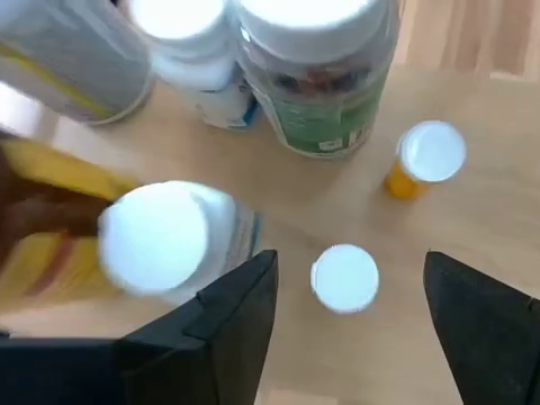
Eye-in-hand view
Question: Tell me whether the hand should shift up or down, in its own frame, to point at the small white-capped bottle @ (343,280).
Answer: down

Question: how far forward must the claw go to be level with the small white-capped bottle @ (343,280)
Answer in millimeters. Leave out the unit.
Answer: 29

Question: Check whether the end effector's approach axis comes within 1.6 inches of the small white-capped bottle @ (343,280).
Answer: yes

